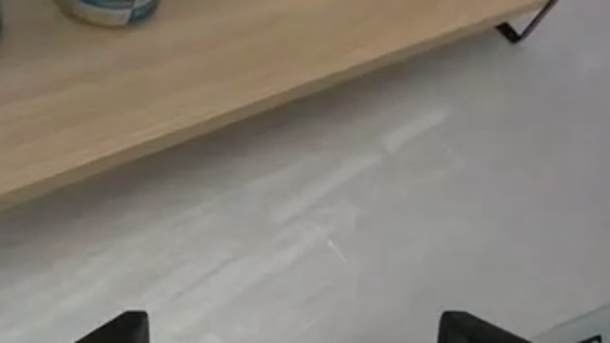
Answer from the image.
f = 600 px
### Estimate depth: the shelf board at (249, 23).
It's 307 millimeters away.

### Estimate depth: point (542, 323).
It's 330 millimeters away.

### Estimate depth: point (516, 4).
It's 396 millimeters away.

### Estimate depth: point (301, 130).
It's 344 millimeters away.

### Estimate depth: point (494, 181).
It's 375 millimeters away.

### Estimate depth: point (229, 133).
It's 325 millimeters away.

